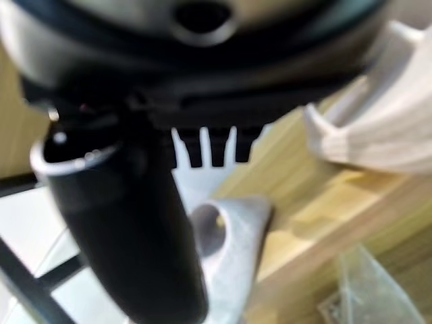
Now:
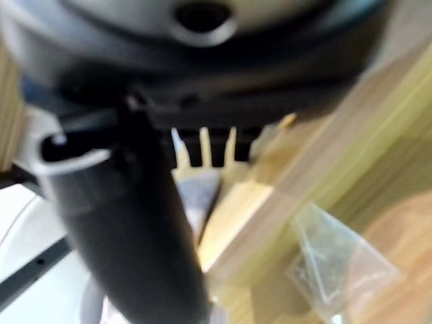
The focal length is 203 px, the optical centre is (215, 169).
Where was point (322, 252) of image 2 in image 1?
[361, 296]
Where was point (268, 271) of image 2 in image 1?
[301, 299]
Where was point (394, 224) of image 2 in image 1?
out of view
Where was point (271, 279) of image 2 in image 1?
[302, 307]
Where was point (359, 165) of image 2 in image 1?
[419, 218]
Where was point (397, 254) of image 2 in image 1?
out of view
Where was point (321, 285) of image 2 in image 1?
out of view
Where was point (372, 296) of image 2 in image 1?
out of view
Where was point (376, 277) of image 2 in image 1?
out of view
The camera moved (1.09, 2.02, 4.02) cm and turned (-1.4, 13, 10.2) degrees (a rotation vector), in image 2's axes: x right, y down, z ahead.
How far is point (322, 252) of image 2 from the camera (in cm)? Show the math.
In image 1: (361, 296)
Lens distortion: small
With the camera's turn undone = (361, 296) rotated by (1.4, -13, -10.2) degrees = (315, 253)
Parallax in x = 315 - 322 = -7 px, too small to triangulate
Depth ~ 28.3 cm
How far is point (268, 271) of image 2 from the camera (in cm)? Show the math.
In image 1: (301, 299)
Lens distortion: small
With the camera's turn undone = (301, 299) rotated by (1.4, -13, -10.2) degrees = (269, 271)
Parallax in x = 269 - 268 = 1 px, too small to triangulate
Depth ~ 37.7 cm
